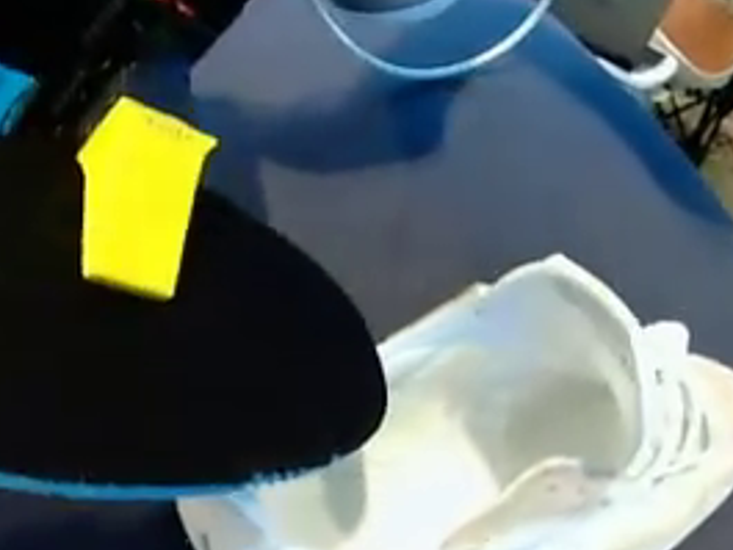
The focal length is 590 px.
Depth reading at the point at 720,156 in cm? Digits only. 201.7
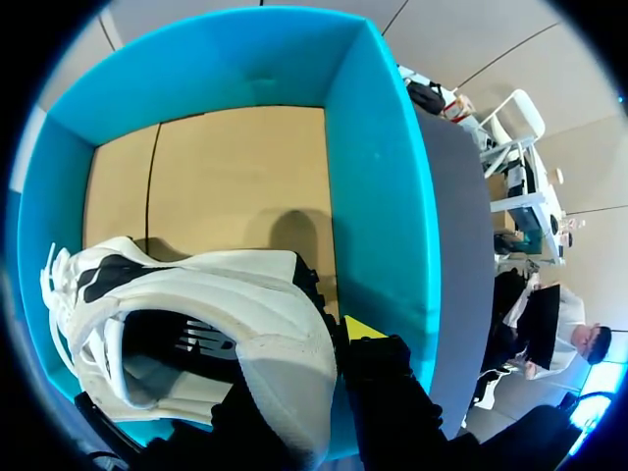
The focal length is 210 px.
Depth reading at the point at 418,329 in cm? Digits only. 8.9
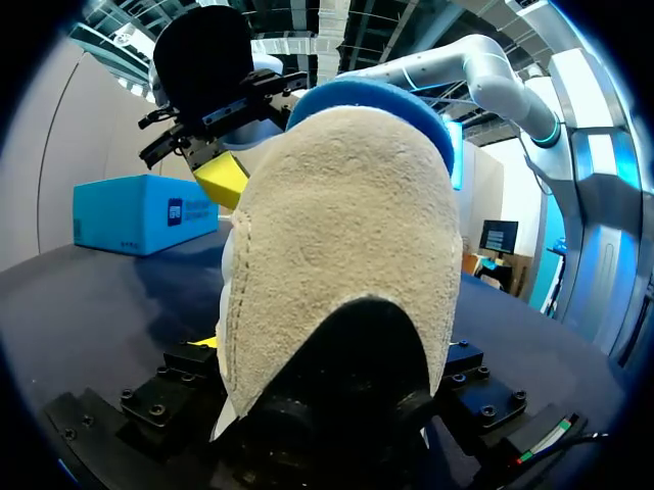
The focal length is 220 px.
Depth reading at the point at 182,127 in cm? Digits only. 10.6
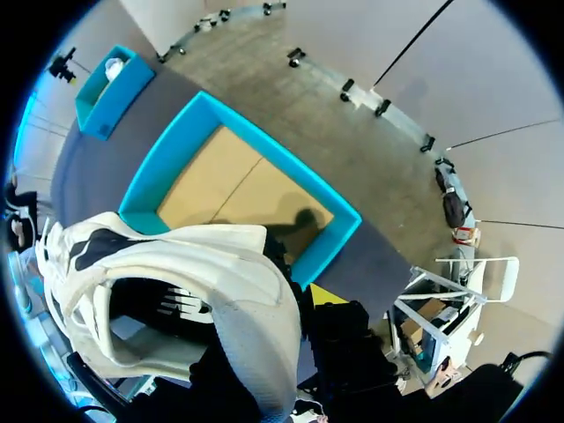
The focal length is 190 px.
Depth reading at the point at 288,112 in cm? Digits only. 116.5
